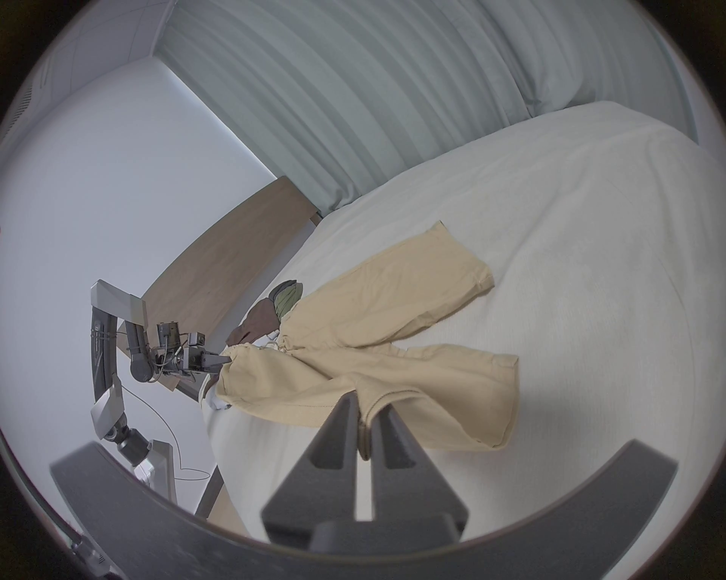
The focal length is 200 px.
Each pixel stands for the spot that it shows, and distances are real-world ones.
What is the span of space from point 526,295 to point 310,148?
1.428 m

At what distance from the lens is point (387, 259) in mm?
408

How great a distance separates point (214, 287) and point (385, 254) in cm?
95.1

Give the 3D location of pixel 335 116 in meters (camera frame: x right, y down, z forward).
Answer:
(-0.152, -1.013, 0.903)

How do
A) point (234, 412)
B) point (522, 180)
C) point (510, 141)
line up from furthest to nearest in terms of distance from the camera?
point (510, 141) > point (234, 412) > point (522, 180)

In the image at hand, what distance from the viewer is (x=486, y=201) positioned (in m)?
0.348

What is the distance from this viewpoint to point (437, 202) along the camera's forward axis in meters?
0.485

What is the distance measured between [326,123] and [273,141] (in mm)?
411

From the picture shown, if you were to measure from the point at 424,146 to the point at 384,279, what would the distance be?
0.979 metres

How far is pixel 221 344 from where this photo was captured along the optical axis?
867 mm

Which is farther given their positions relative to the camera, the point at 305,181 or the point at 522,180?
the point at 305,181

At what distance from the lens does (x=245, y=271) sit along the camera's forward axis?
1.025 metres

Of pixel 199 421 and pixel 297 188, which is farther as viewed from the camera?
pixel 297 188

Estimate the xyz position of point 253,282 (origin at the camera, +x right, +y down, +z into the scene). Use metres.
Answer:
(-0.632, -0.049, 1.058)

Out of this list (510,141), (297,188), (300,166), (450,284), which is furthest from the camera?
(297,188)

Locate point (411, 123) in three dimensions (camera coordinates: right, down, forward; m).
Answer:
(0.260, -0.878, 0.821)

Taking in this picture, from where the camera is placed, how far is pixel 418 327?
0.801ft

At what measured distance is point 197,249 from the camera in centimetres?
85.2

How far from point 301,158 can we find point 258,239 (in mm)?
634

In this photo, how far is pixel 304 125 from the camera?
3.277ft

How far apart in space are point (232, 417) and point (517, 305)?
620 millimetres

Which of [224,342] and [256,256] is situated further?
[256,256]

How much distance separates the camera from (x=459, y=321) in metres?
0.219
